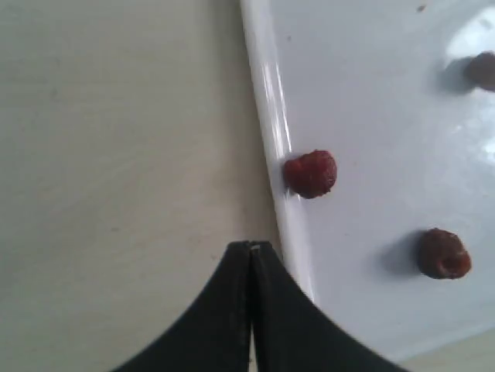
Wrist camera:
Lateral offset, tool tip to the white tray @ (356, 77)? -> About 6.4 cm to the right, I think.
The white tray: still ahead of the fingertips after they advance 25 cm in the direction they face? Return a boolean. -> false
